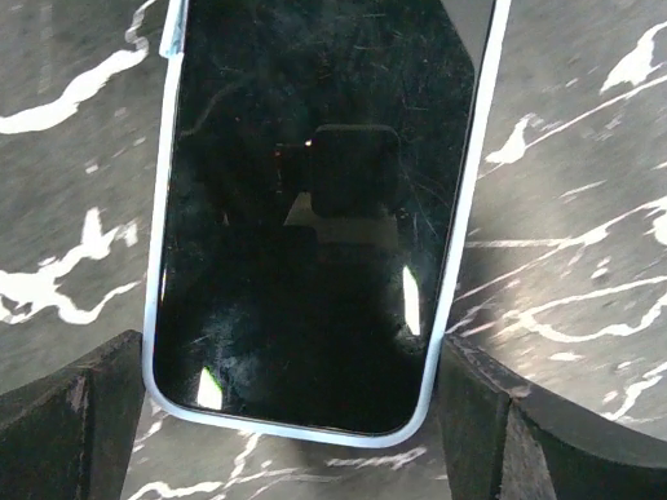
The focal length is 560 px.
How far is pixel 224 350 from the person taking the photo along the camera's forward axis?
14.1 centimetres

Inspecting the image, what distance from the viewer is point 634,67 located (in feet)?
0.461

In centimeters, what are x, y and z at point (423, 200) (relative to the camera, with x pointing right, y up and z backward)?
(2.1, 1.2, -13.5)

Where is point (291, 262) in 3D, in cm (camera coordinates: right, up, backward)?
(-1.0, -0.3, -13.8)

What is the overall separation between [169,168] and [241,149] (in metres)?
0.018

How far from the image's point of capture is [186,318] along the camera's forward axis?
14.0 centimetres

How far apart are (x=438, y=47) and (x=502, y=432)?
86mm

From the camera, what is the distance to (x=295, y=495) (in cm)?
16.3

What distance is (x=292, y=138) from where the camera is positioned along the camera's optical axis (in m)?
0.134

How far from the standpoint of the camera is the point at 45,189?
15.7 centimetres

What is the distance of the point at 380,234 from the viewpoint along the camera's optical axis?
0.448 ft

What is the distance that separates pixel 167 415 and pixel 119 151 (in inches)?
3.04

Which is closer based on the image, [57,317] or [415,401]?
[415,401]

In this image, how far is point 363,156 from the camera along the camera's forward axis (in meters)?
0.135

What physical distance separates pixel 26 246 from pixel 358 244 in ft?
0.321

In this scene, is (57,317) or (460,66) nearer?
(460,66)

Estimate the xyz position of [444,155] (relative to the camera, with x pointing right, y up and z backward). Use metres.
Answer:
(0.026, 0.022, -0.134)

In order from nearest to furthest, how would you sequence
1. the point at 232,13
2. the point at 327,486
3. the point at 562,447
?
the point at 562,447, the point at 232,13, the point at 327,486

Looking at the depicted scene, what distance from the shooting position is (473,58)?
13.1cm

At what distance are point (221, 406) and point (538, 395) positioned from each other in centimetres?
8.0

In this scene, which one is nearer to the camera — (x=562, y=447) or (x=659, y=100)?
(x=562, y=447)

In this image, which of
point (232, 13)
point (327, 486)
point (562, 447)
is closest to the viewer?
point (562, 447)

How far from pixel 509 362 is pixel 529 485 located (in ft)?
0.243
